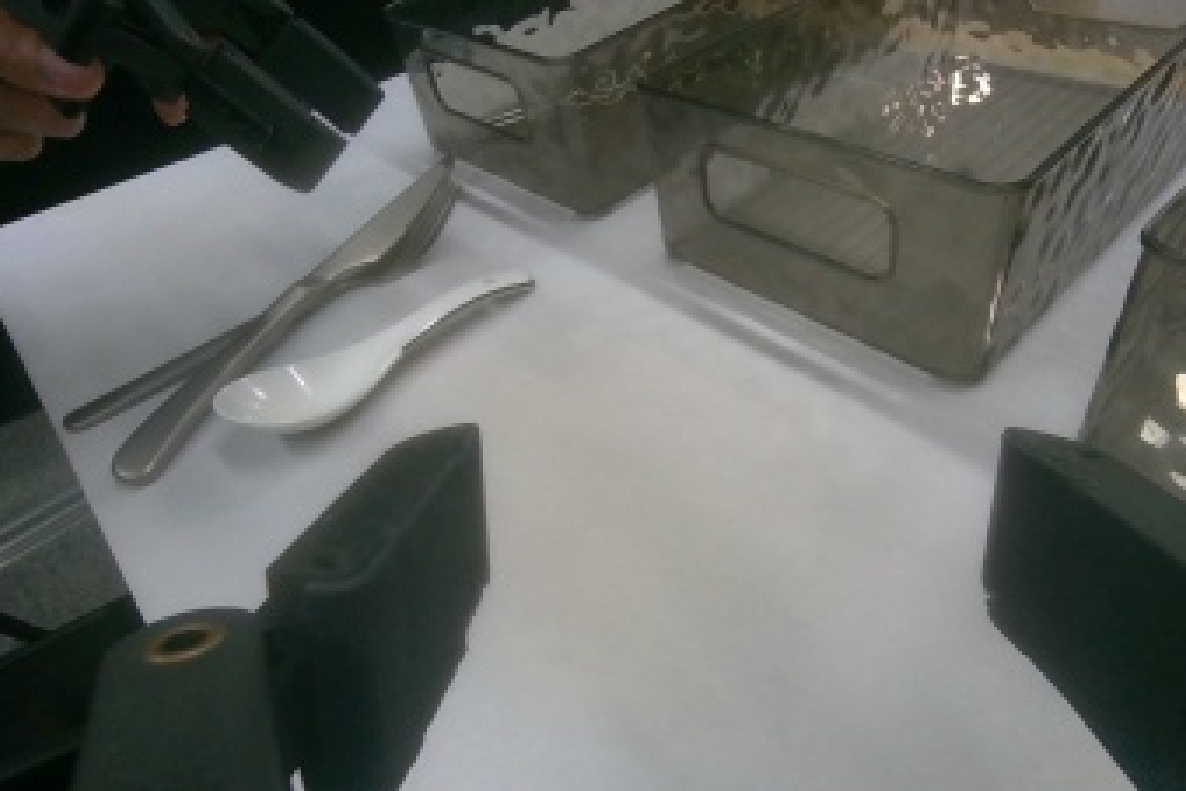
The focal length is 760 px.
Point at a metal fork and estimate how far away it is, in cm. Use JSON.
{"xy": [414, 218], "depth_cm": 36.7}
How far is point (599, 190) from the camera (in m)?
0.36
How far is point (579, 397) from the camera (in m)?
0.28
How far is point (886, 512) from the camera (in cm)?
22.9
